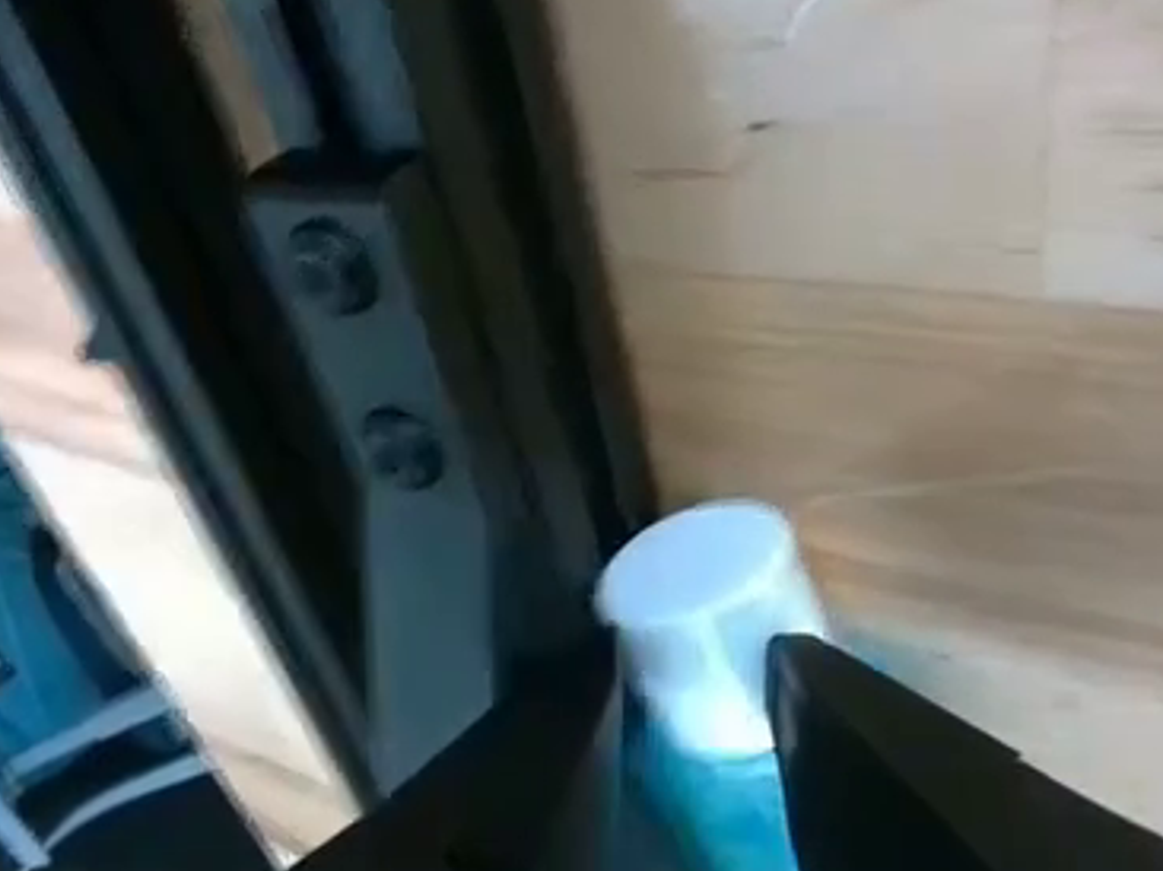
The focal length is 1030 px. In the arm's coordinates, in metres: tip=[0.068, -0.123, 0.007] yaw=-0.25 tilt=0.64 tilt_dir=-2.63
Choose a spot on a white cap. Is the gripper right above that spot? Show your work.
White cap: pixel (697, 583)
Where the gripper would land: (698, 669)
Offset right in the image ≈ -0.002 m
Offset up in the image ≈ 0.009 m
Image right, in the arm's axes = (cos(yaw), sin(yaw)) = (cos(-0.25), sin(-0.25)) = (0.969, -0.247)
Image up, in the arm's axes = (-sin(yaw), cos(yaw)) = (0.247, 0.969)
Move = offset right × image right + offset up × image up = -0.002 × (0.969, -0.247) + 0.009 × (0.247, 0.969) = (0.000, 0.009) m
Target = tip + move = (0.068, -0.123) + (0.000, 0.009) = (0.068, -0.114) m
Length of the move = √(0.000² + 0.009²) = 0.009 m
Lined up (within 0.02 m)? 0.009 < 0.02, so yes
